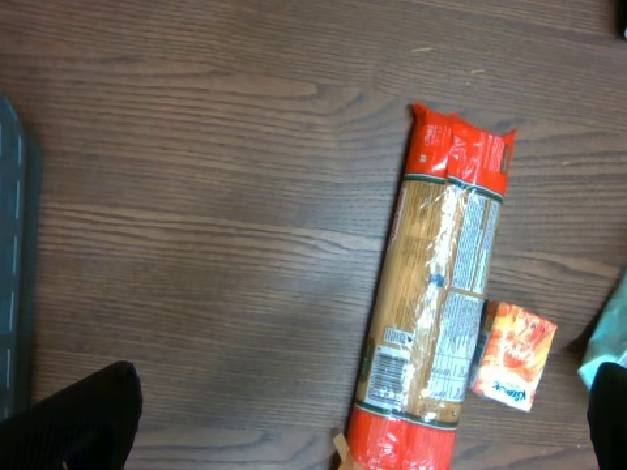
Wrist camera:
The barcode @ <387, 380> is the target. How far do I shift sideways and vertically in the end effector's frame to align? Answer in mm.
right: 21 millimeters; down: 163 millimeters
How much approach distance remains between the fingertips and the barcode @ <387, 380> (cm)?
~16.6 centimeters
